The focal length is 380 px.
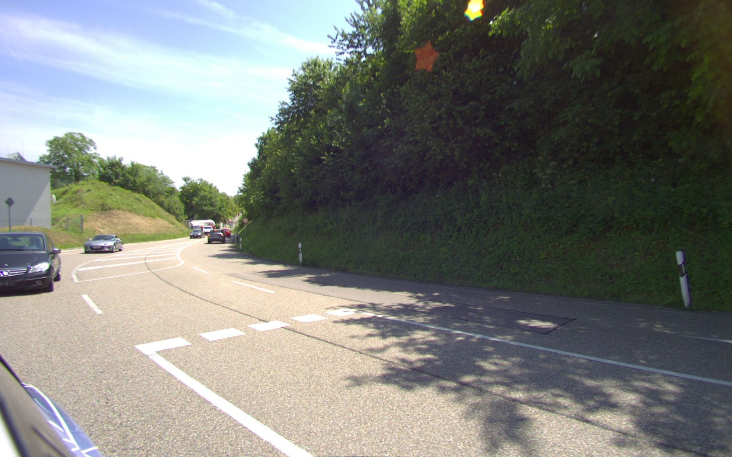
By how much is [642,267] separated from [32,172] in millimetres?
42694

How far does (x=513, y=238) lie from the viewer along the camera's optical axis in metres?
11.4

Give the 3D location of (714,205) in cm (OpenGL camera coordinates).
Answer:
(819, 48, -879)

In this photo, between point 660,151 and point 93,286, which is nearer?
point 93,286

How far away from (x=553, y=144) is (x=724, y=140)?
4.11 metres

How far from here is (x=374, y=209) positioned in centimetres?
1756

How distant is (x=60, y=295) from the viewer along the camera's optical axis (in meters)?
8.08

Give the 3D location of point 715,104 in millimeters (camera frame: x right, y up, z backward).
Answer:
(8901, 3005, -9534)

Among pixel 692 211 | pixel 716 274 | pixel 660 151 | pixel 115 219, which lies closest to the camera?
pixel 716 274

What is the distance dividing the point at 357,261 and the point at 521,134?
7.85 m

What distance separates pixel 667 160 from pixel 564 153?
2.70m

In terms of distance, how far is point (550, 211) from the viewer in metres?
11.2

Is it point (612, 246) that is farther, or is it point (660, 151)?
point (660, 151)

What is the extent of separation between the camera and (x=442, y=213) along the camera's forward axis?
13874mm

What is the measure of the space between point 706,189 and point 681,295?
3.29 meters

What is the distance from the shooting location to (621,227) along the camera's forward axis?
9.83m

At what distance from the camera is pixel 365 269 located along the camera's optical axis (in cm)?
1345

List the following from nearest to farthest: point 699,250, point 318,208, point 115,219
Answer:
point 699,250 → point 318,208 → point 115,219

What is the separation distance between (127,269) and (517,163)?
47.5ft

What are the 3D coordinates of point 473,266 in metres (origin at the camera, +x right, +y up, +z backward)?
(3.45, -1.17, -11.57)

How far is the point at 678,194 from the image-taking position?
9.09 metres

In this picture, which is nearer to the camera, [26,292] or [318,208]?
[26,292]

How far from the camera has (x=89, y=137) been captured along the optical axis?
217 feet
